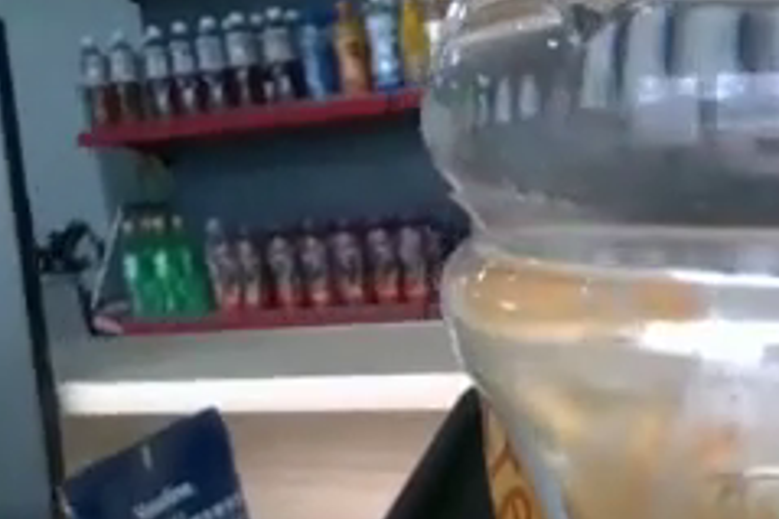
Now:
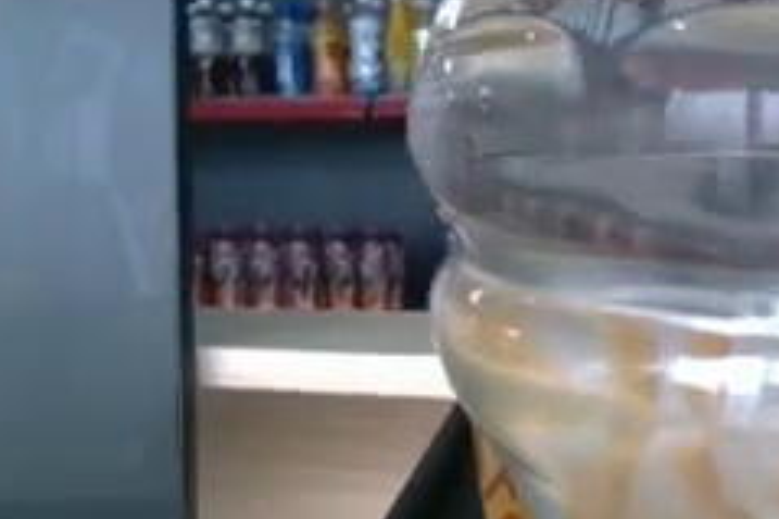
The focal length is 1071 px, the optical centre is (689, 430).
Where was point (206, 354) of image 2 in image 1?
[53, 390]
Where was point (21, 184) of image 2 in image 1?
out of view
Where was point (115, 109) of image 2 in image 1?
out of view
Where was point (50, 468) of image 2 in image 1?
out of view
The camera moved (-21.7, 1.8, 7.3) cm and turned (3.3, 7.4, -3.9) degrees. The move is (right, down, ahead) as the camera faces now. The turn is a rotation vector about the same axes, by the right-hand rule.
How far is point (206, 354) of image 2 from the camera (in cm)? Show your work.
In image 1: (53, 390)
Lens distortion: small
Without the rotation = (53, 390) rotated by (-3.3, -7.4, 3.9) degrees = (-147, 399)
Shift in x = -147 - 206 = -353 px
Pixels from centre = -147 - 689 = -836 px
Depth = (focal length * move right - pixels from centre * move ahead) / shift = (1071 * (-21.7) - (-836) * 7.3) / (-353) = (-23240.7 - (-6102.8)) / (-353) = -17137.9 / (-353) = 48.5 cm
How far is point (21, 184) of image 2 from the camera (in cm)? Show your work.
In image 1: out of view, so can't triangulate
Estimated depth ≈ 43.9 cm
